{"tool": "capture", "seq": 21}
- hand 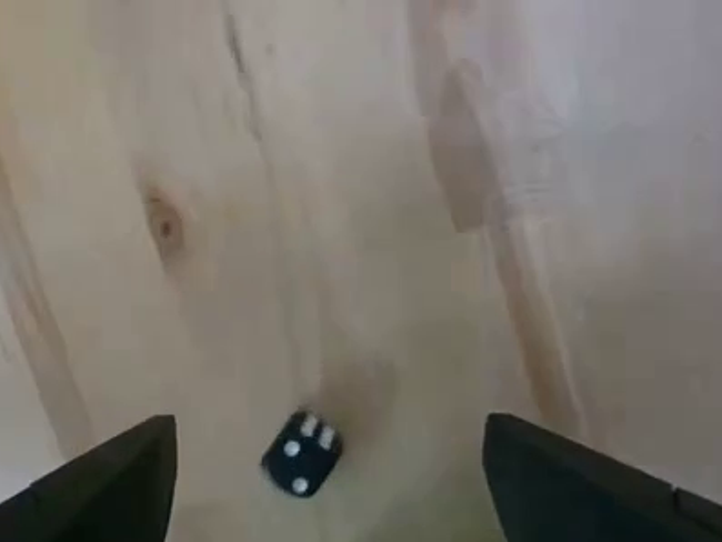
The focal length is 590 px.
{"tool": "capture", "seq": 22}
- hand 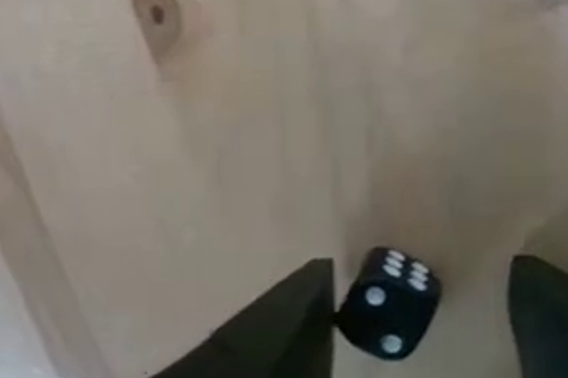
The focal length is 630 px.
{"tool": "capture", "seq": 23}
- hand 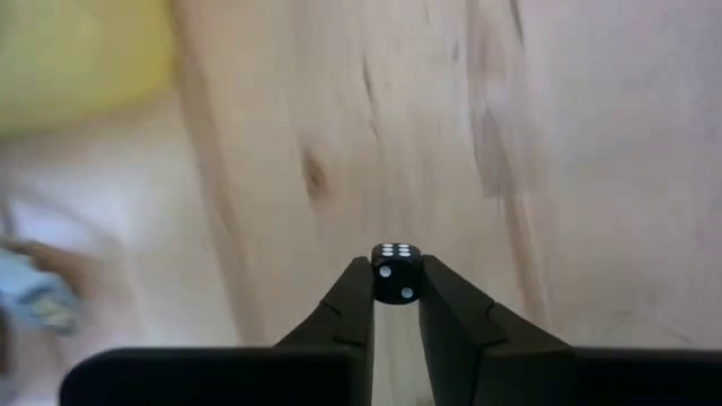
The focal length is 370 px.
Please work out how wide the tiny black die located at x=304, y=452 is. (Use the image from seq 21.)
0.5 inches
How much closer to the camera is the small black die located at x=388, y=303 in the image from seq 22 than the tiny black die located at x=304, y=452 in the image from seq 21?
1.1 inches
